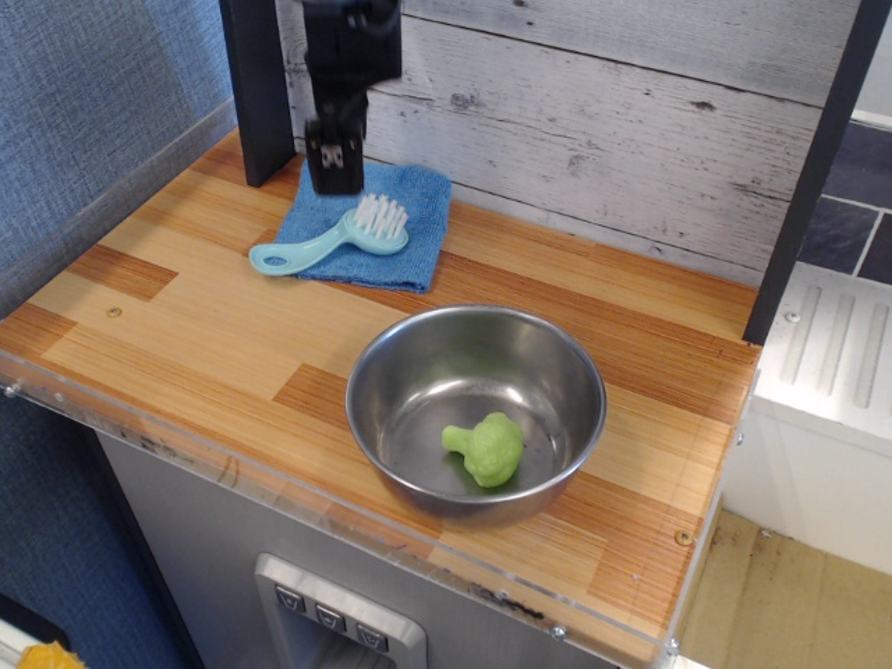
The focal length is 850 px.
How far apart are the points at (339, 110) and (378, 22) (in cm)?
4.7
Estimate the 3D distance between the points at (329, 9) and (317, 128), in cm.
5.7
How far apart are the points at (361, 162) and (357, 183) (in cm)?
1.5
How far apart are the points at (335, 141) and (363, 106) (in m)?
0.082
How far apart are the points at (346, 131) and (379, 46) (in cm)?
4.5
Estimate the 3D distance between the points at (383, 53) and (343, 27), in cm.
2.4
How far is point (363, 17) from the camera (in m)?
0.412
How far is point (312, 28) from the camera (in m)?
0.416
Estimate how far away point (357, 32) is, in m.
0.418
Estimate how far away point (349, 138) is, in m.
0.431
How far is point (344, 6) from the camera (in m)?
0.408
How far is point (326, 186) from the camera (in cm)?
46.4
